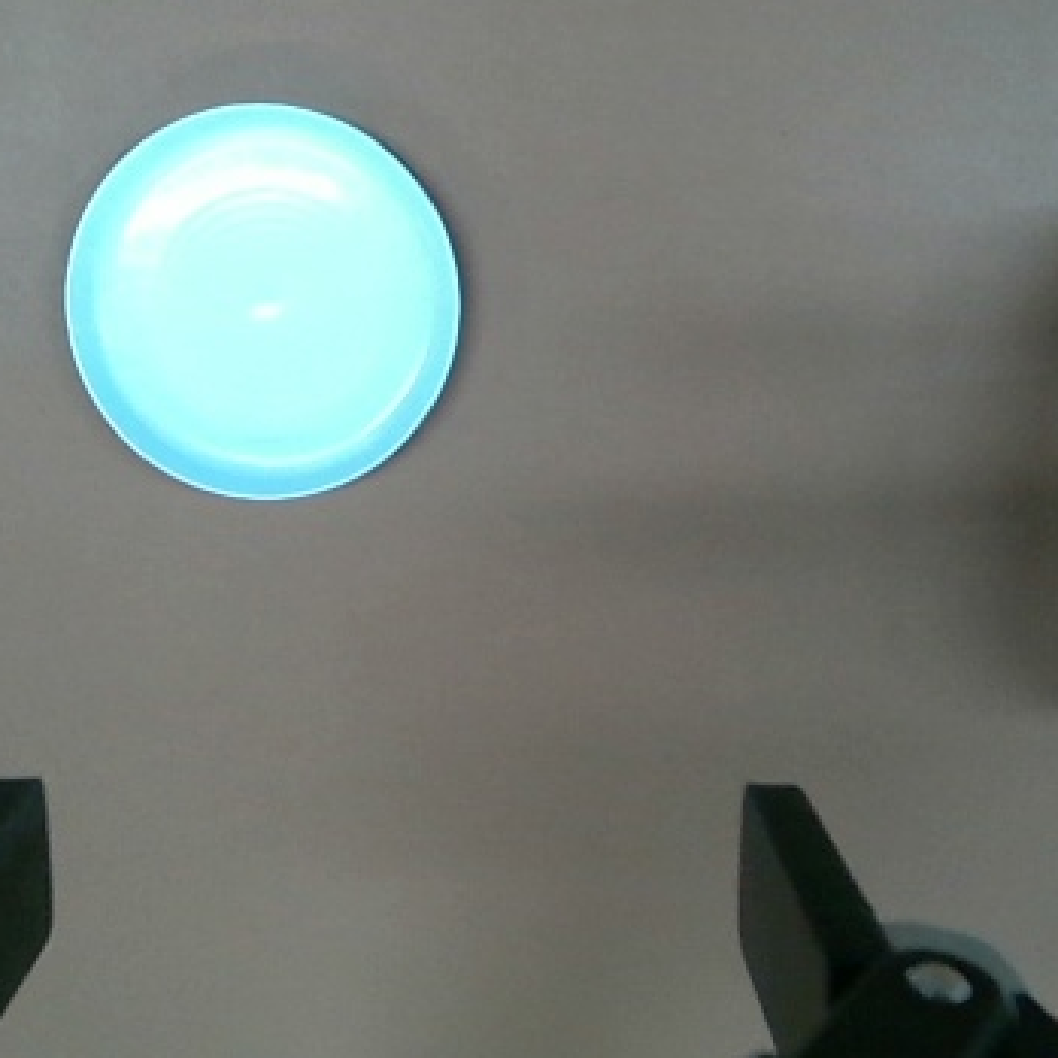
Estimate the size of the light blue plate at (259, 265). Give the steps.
True size ≈ 18.6 cm
Opposite edges: (262, 104), (262, 498)
Size in the image = 498 - 104 = 394 px
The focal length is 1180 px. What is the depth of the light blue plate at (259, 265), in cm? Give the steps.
Depth = focal length · true size / size in the image = 1180 · 18.6 / 394 = 55.7 cm
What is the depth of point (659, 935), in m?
0.613
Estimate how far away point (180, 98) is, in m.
0.559
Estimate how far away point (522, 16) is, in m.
0.552
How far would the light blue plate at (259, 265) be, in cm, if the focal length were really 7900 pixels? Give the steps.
Depth = focal length · true size / size in the image = 7900 · 18.6 / 394 = 372.9 cm
